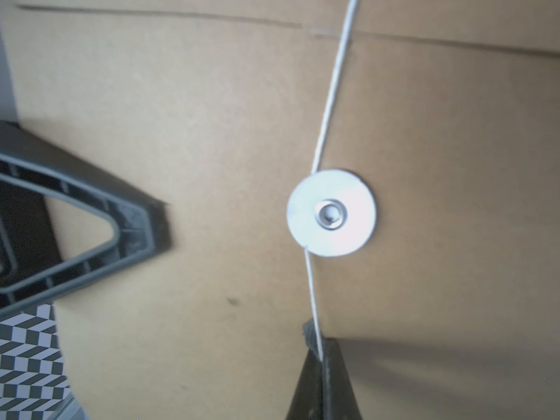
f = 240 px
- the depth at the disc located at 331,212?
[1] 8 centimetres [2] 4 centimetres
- [1] 8 centimetres
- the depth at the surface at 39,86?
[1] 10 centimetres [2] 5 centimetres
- [1] 10 centimetres
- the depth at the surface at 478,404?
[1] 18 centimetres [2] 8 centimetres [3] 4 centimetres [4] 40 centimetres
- [2] 8 centimetres
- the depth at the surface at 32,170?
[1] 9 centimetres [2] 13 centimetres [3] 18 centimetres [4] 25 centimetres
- [1] 9 centimetres
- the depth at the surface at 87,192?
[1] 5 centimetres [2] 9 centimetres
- [2] 9 centimetres
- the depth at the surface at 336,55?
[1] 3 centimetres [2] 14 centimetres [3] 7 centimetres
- [3] 7 centimetres
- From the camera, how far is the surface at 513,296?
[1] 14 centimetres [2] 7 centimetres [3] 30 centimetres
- [2] 7 centimetres
